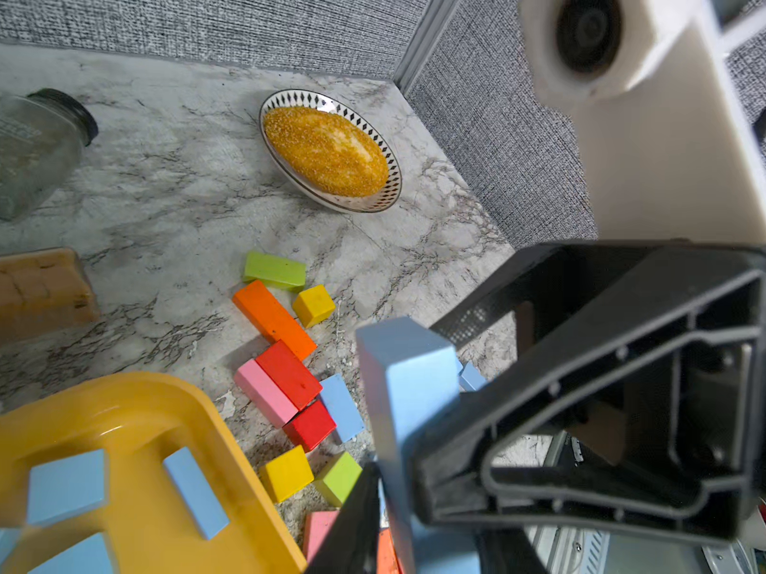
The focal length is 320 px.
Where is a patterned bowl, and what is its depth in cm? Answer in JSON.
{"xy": [344, 206], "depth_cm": 43.5}
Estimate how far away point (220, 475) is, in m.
0.23
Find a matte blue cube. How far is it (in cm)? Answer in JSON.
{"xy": [70, 489], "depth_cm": 18.4}
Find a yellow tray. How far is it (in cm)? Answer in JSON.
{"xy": [140, 415], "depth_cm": 23.1}
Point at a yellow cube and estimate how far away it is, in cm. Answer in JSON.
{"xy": [312, 305], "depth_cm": 32.7}
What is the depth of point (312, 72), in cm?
55.2
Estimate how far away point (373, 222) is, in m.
0.47
